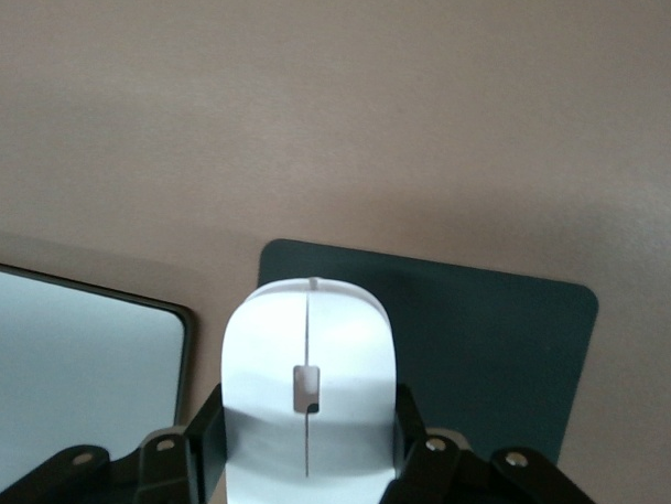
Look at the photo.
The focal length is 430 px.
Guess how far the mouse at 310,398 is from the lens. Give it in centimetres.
It's about 13.0 centimetres away.
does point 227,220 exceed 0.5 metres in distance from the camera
no
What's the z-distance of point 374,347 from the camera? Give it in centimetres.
I'd estimate 12.9 centimetres.
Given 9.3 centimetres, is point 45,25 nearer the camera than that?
no
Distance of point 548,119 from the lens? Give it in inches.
Point 548,119 sits about 7.5 inches away.
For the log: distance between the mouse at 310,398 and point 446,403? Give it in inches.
Best guess: 4.3 inches.
